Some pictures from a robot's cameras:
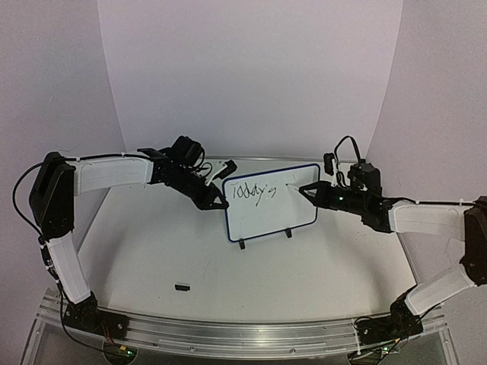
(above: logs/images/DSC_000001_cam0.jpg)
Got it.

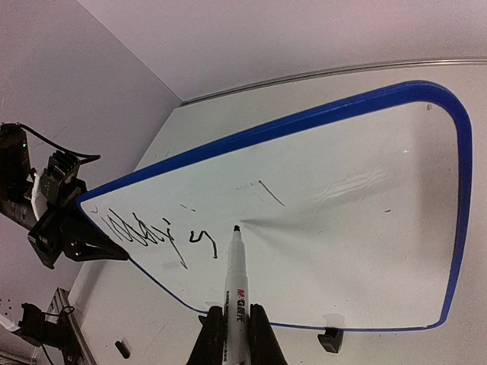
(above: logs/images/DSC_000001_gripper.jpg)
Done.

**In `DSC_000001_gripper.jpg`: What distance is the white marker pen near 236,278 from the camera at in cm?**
~10.7 centimetres.

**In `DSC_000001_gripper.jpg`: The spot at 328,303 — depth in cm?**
~18.3 centimetres.

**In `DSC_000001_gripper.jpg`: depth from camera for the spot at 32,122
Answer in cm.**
~56.0 centimetres.

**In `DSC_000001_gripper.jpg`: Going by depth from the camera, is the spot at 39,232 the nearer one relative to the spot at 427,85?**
No.

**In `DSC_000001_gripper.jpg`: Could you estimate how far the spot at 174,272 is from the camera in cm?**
~24.4 centimetres.

